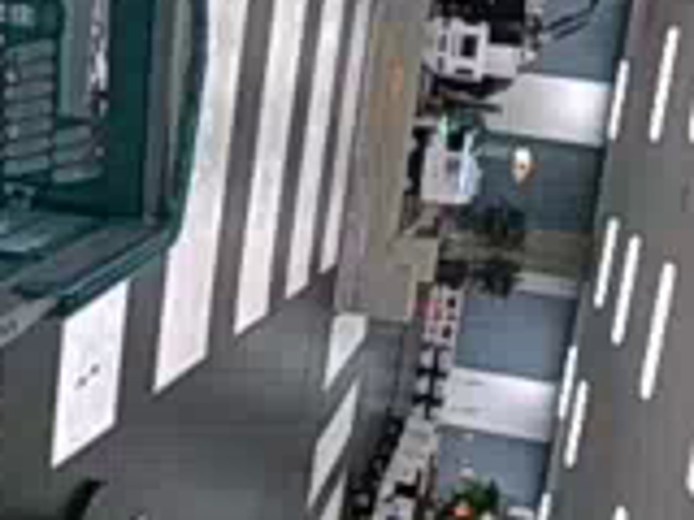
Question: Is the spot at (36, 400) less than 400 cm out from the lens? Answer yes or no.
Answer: yes

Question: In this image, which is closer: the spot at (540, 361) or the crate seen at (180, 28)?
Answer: the crate seen at (180, 28)

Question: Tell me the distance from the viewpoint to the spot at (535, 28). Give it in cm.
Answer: 1001.0 cm

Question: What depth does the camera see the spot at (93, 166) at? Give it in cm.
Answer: 45.7 cm

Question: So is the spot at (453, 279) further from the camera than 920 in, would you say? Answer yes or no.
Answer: no

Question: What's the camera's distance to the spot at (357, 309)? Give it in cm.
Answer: 687.3 cm

